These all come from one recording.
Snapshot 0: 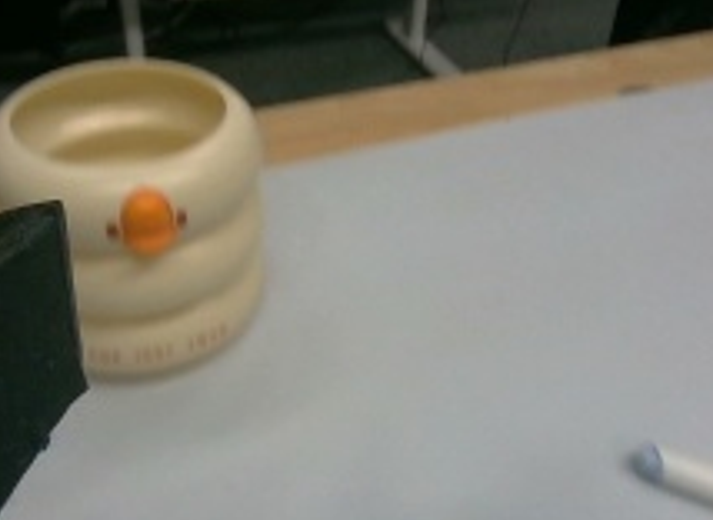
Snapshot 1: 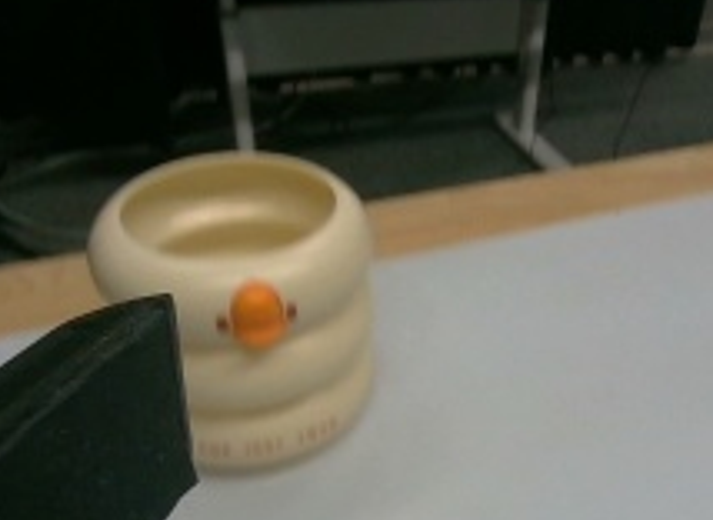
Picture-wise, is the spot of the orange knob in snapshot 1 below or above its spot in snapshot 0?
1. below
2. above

1

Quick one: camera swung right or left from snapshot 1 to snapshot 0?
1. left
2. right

2

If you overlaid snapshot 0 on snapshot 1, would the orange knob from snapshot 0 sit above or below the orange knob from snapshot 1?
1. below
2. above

2

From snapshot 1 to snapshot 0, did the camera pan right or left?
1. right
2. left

1

